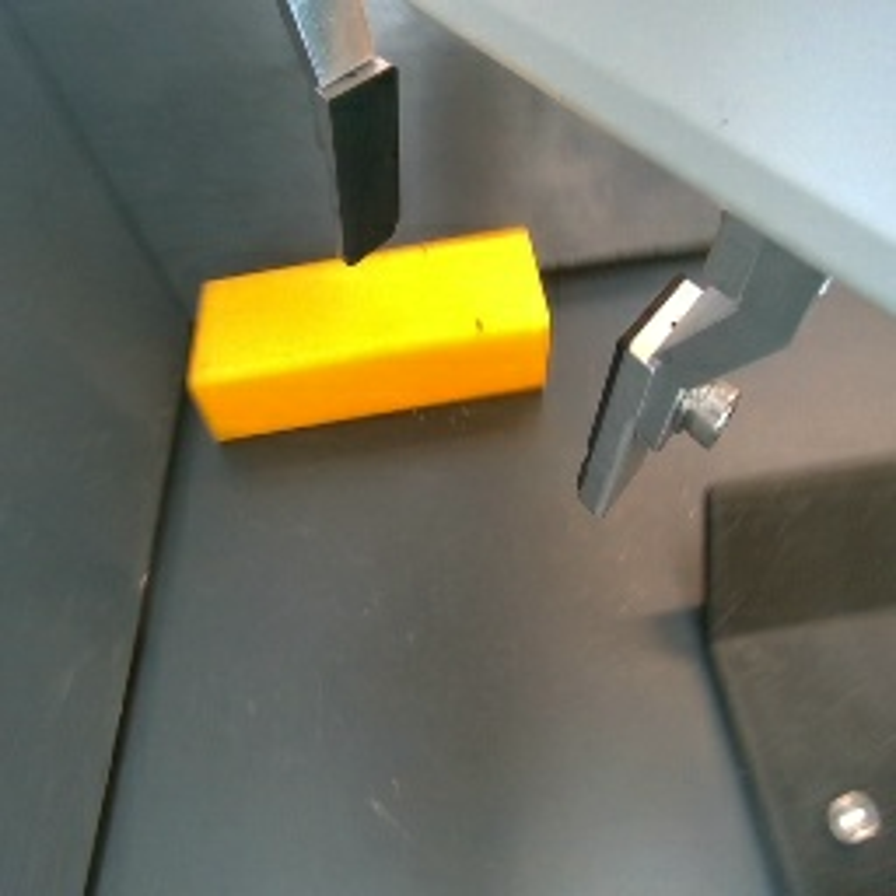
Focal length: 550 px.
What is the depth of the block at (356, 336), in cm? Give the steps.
Real span ≈ 14.9 cm
Edge pixels: (190, 364), (545, 305)
Span in pixels = √((545 − 190)² + (364 − 305)²) = 360 px
Distance = focal length × real span / span in pixels = 550 × 14.9 / 360 = 22.8 cm
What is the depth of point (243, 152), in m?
0.261
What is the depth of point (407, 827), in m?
0.173
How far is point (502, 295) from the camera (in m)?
0.233
